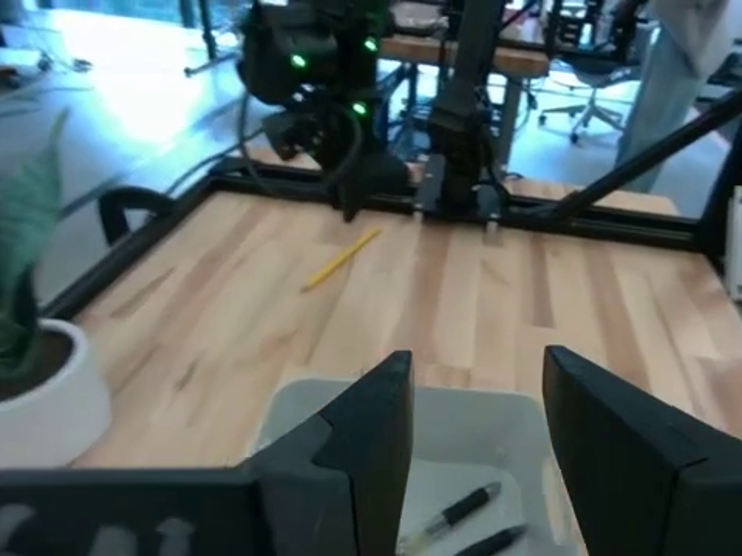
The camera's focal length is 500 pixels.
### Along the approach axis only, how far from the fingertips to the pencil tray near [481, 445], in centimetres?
22.4 cm

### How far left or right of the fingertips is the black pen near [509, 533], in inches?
right by 1.8 in

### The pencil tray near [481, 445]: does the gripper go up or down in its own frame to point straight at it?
down

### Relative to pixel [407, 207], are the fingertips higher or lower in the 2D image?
lower

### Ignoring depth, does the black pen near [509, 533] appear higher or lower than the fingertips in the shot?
lower

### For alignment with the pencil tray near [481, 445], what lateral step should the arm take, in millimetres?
right by 29 mm

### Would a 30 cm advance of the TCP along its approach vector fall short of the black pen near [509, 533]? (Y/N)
N

